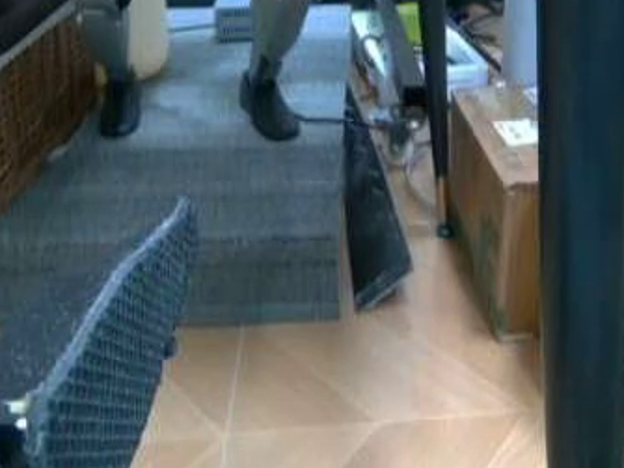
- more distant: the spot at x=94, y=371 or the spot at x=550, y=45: the spot at x=550, y=45
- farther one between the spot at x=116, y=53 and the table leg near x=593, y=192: the spot at x=116, y=53
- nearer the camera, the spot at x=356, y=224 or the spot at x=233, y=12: the spot at x=356, y=224
